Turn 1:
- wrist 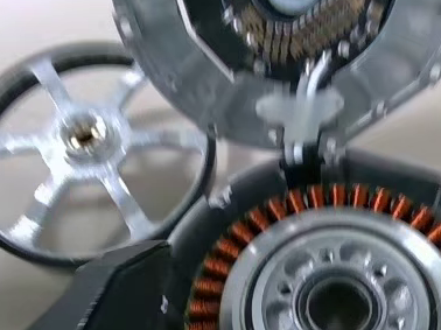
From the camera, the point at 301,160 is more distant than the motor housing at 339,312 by 0.8 inches.
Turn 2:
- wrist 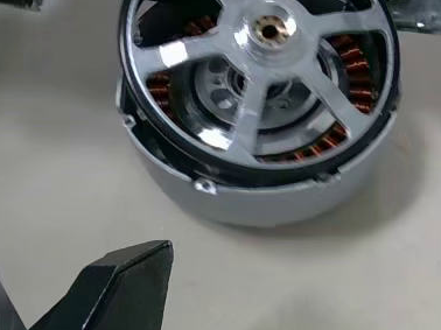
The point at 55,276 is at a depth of 6.1 inches.
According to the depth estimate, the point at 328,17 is 5.2 inches from the camera.
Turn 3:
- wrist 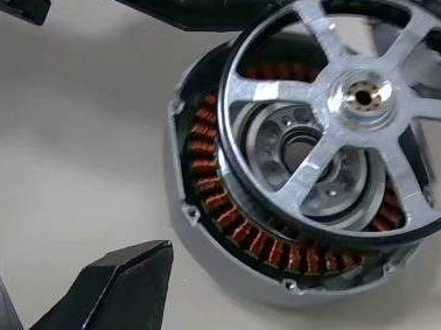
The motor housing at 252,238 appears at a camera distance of 5.5 inches.
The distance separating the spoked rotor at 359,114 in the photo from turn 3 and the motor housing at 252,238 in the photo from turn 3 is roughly 1.9 inches.
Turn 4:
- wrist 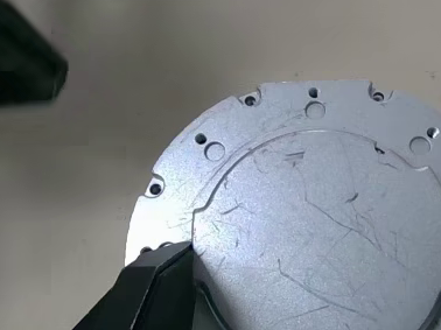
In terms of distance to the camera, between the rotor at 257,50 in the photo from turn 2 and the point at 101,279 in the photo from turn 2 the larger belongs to the rotor at 257,50 in the photo from turn 2.
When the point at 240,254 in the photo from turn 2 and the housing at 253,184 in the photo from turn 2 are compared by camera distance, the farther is the point at 240,254 in the photo from turn 2.
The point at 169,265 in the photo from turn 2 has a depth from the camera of 4.0 inches.
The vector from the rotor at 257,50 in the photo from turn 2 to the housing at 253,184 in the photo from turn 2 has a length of 1.5 inches.
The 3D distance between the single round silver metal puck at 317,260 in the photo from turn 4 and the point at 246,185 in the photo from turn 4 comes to 0.9 inches.
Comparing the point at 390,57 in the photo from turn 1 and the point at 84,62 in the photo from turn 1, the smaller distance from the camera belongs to the point at 390,57 in the photo from turn 1.
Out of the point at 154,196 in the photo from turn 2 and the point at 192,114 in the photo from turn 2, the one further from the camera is the point at 154,196 in the photo from turn 2.
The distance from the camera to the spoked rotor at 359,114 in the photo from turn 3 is 4.7 inches.
